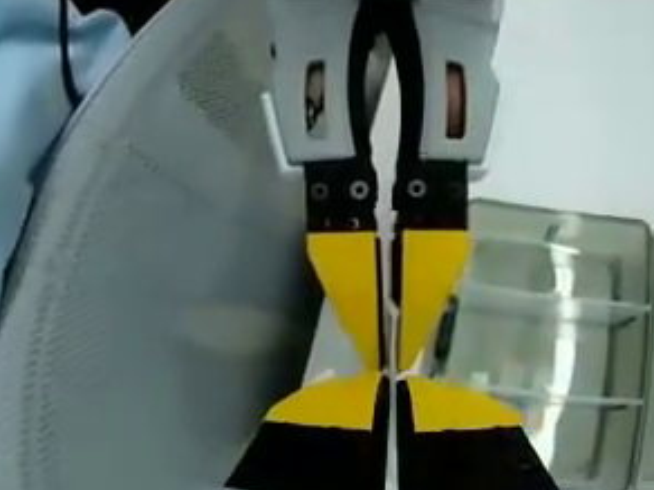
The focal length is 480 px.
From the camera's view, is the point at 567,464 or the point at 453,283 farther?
the point at 567,464

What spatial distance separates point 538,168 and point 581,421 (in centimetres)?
17.9

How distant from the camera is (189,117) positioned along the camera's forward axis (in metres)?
0.288

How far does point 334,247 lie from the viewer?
0.471 ft

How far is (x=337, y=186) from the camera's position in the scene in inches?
5.68

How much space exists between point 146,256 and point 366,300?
7.33 inches

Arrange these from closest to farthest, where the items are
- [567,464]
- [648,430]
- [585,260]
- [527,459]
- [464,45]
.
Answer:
[527,459]
[464,45]
[648,430]
[567,464]
[585,260]

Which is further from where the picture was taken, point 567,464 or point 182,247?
point 182,247

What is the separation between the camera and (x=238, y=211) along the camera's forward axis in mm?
330

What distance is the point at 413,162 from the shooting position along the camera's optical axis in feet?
0.471

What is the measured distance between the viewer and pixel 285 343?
1.155 feet

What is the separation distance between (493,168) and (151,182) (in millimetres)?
232

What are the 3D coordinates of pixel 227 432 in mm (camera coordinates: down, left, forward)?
(135, 73, 315)

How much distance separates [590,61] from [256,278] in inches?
12.76

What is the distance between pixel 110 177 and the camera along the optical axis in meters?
0.250

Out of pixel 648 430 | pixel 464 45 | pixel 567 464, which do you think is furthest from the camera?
pixel 567 464

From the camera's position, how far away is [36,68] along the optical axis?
0.199 metres

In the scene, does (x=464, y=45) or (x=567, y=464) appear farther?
(x=567, y=464)

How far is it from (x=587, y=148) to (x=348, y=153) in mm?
250

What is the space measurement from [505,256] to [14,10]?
1.064ft

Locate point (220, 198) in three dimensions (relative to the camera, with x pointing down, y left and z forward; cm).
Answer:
(-3.1, 7.3, 32.0)

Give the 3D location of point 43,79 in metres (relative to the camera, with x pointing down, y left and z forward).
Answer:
(-0.077, 0.151, 0.205)

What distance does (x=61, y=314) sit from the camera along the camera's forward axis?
0.740 feet
